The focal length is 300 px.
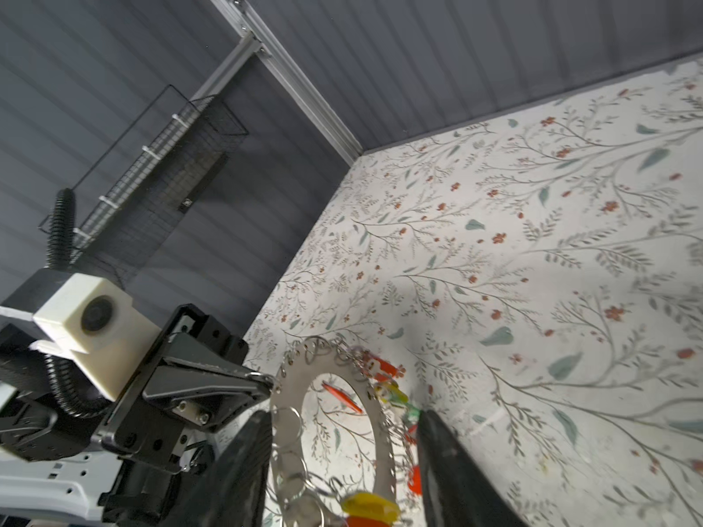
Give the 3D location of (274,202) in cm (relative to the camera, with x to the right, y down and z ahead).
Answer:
(-21.0, -15.6, 79.2)

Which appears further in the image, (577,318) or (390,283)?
(390,283)

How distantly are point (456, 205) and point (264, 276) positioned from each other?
535 mm

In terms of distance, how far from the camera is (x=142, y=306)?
64.7 centimetres

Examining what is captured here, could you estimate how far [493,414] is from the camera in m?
0.280

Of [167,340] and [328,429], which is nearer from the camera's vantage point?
[167,340]

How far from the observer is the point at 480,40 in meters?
0.469

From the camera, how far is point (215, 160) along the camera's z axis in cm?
56.0

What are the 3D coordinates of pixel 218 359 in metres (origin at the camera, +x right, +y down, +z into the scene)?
(-0.090, 0.060, 0.198)

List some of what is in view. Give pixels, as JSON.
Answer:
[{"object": "plate", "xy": [378, 442]}]

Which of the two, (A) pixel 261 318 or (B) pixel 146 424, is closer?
(B) pixel 146 424

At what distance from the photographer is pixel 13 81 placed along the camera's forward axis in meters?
0.498

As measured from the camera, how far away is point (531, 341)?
292 millimetres

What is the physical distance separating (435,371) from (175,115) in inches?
27.01

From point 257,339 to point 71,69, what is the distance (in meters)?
0.607

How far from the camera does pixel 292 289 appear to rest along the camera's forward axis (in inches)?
26.76

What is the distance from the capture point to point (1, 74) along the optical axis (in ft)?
1.603

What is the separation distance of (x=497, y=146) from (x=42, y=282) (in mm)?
542
